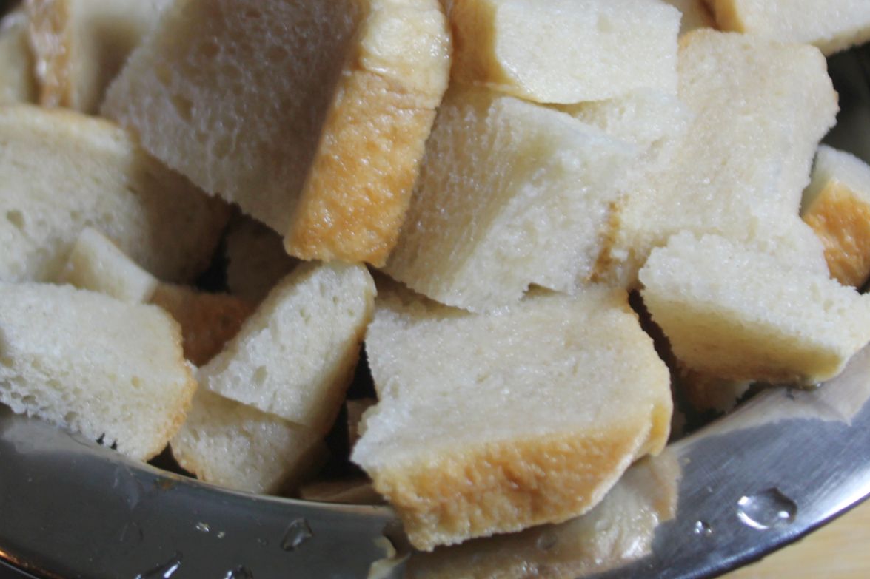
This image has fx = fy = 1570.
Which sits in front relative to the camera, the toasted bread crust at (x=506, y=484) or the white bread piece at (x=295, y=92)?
The toasted bread crust, by the look of it.
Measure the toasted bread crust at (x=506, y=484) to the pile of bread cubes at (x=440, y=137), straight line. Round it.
About 6 cm.
